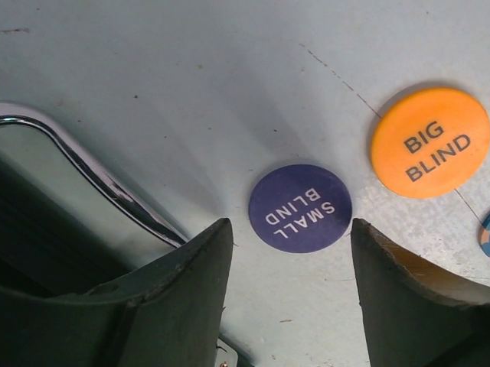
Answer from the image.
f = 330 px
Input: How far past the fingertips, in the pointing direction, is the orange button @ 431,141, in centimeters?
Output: 1.7 centimeters
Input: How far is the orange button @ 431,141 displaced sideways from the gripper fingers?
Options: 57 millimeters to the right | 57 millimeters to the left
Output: 57 millimeters to the right
